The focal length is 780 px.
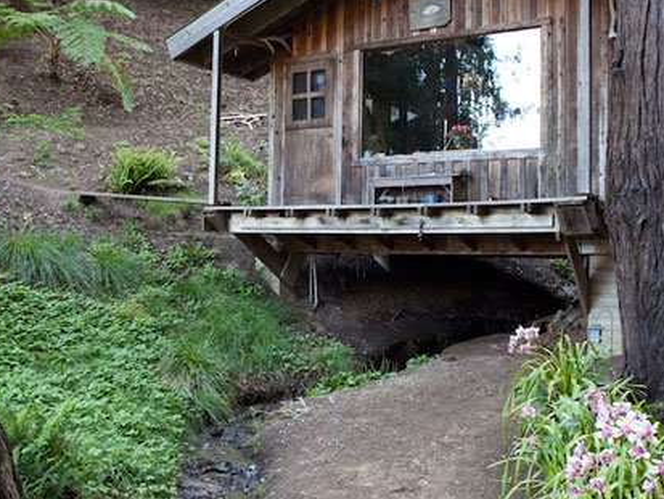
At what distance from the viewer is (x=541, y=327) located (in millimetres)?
8729

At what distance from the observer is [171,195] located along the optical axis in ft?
34.6

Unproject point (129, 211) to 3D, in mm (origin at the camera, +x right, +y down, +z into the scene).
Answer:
(-2575, -480, 9830)

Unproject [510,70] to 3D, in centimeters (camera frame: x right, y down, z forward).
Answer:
(182, -183, 790)

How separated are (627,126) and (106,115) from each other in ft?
32.6

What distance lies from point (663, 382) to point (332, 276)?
19.5 feet

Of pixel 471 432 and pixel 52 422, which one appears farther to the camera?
pixel 471 432

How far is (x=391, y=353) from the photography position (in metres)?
8.83

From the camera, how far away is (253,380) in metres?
7.19

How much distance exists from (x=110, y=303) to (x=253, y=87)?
9706 mm

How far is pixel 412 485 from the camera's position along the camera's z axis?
4.75 m

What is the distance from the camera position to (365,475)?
4997 mm

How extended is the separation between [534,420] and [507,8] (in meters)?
5.02

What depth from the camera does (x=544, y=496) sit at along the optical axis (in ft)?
11.5

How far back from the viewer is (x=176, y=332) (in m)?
7.40

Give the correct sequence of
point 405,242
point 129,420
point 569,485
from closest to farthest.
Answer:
point 569,485 → point 129,420 → point 405,242

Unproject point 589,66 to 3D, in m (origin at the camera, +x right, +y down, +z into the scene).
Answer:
(2.34, -1.66, 7.08)

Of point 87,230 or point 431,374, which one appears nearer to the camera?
point 431,374

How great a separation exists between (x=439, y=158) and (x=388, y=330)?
224cm

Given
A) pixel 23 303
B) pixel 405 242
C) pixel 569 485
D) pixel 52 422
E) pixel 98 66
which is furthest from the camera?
pixel 98 66

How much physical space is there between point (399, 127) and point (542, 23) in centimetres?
180

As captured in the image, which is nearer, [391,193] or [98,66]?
[391,193]

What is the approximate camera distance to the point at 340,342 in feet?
28.2
